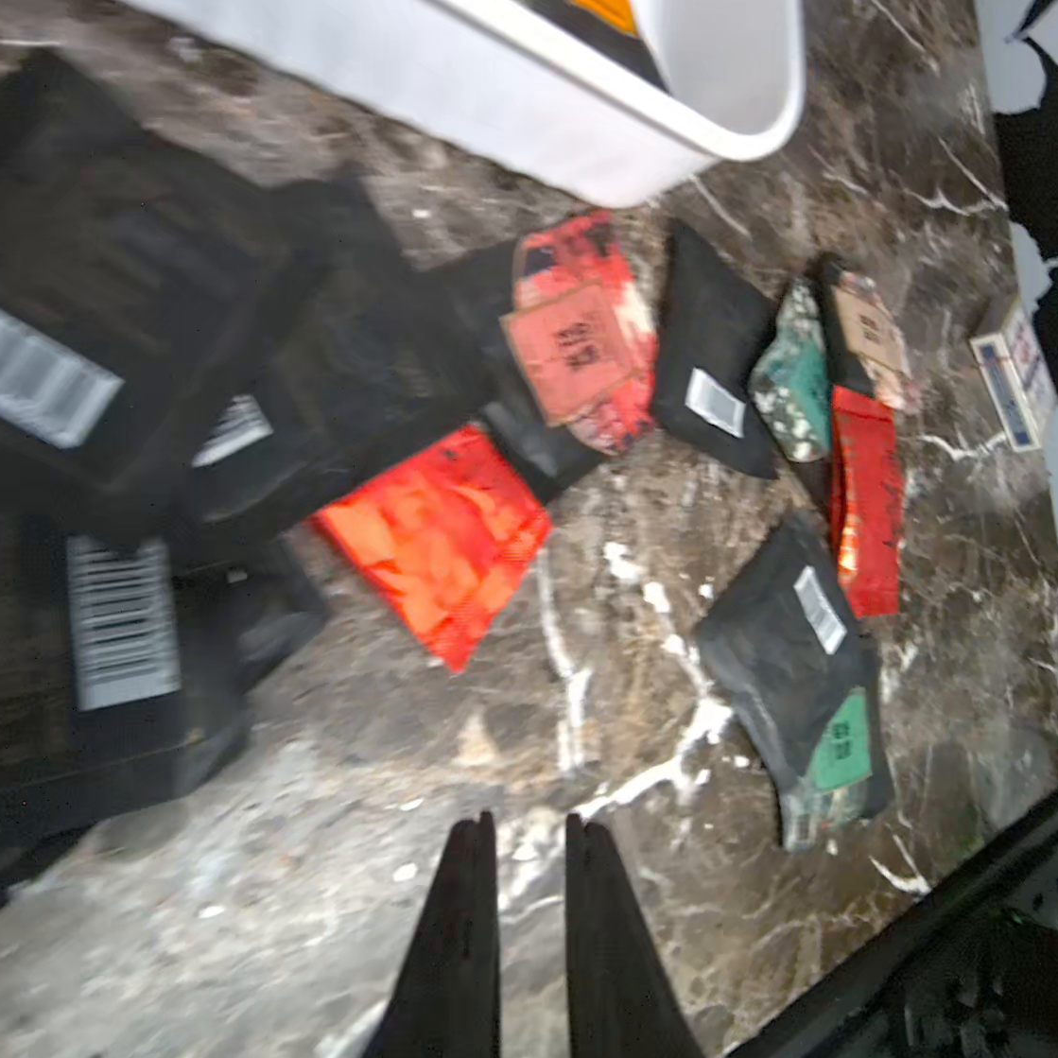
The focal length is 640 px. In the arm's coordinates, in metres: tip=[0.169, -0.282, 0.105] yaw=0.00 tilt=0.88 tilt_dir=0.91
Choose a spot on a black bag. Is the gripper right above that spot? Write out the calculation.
Black bag: pixel (788, 658)
Going straight down, the gripper lands at: (340, 750)
Offset right in the image ≈ 0.185 m
Offset up in the image ≈ 0.015 m
Image right, in the arm's axes = (cos(yaw), sin(yaw)) = (cos(0.00), sin(0.00)) = (1.000, 0.000)
Image up, in the arm's axes = (-sin(yaw), cos(yaw)) = (0.000, 1.000)
Move = offset right · image right + offset up · image up = 0.185 · (1.000, 0.000) + 0.015 · (0.000, 1.000) = (0.185, 0.015) m
New position = tip + move = (0.169, -0.282) + (0.185, 0.015) = (0.354, -0.267) m
Distance to move = √(0.185² + 0.015²) = 0.186 m
Lined up (within 0.02 m)? 0.186 ≥ 0.02, so no
